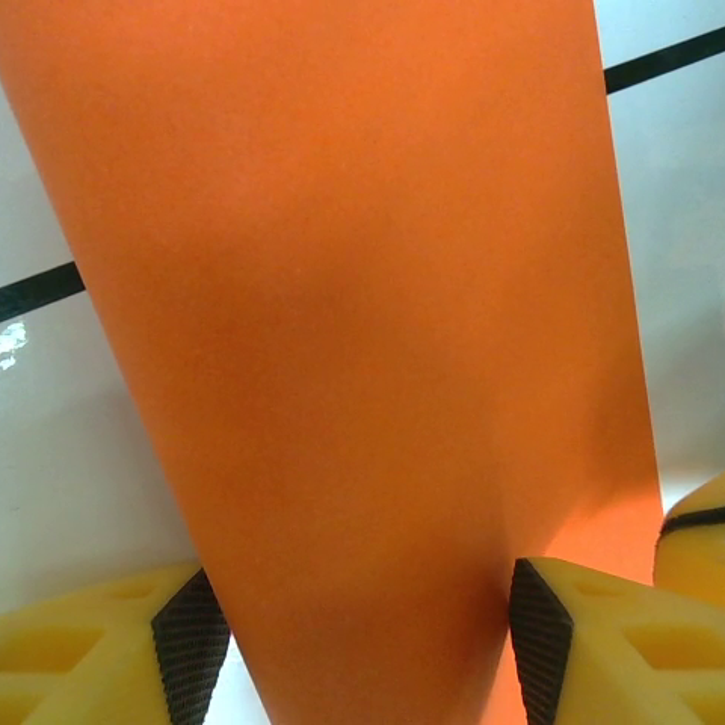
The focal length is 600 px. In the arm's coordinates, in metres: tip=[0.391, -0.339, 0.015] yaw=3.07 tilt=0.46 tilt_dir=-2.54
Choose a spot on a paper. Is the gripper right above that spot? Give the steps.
Paper: at (345, 334)
Going straight down, the gripper lands at: (364, 583)
Error right in the picture ≈ -0.005 m
Error up in the picture ≈ 0.041 m
Picture right, in the arm's axes = (cos(yaw), sin(yaw)) = (cos(3.07), sin(3.07)) = (-0.997, 0.072)
Picture up, in the arm's axes = (-sin(yaw), cos(yaw)) = (-0.072, -0.997)
Move = error right * picture right + error up * picture up = -0.005 * (-0.997, 0.072) + 0.041 * (-0.072, -0.997) = (0.002, -0.041) m
Target = tip + move = (0.391, -0.339) + (0.002, -0.041) = (0.393, -0.380) m
Length of the move = sqrt(0.002^2 + (-0.041)^2) = 0.041 m
Lined up (within 0.02 m)? 0.041 >= 0.02, so no
